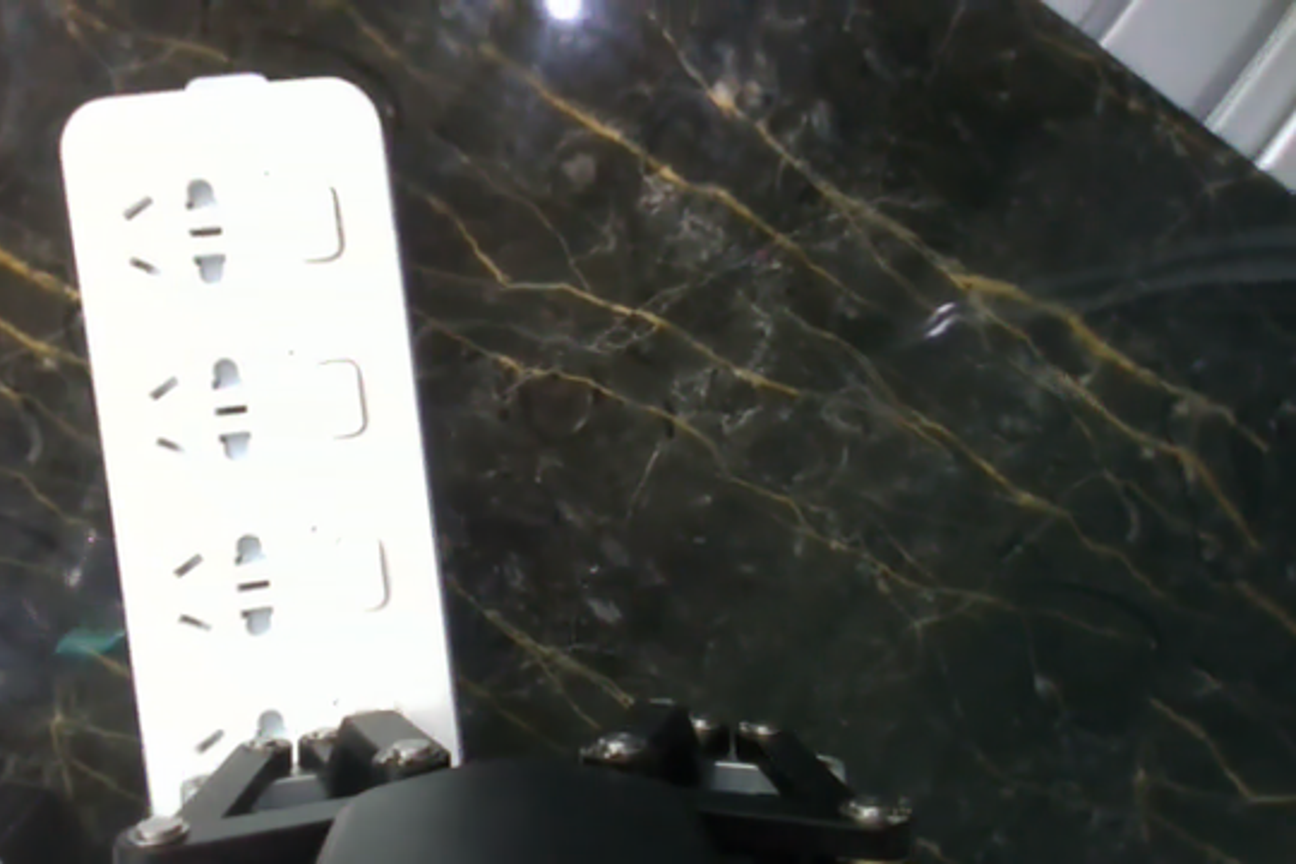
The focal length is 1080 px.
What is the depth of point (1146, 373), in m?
0.303
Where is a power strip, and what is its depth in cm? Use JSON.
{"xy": [226, 171], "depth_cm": 24.4}
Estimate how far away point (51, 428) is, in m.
0.279
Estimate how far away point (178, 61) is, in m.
0.278
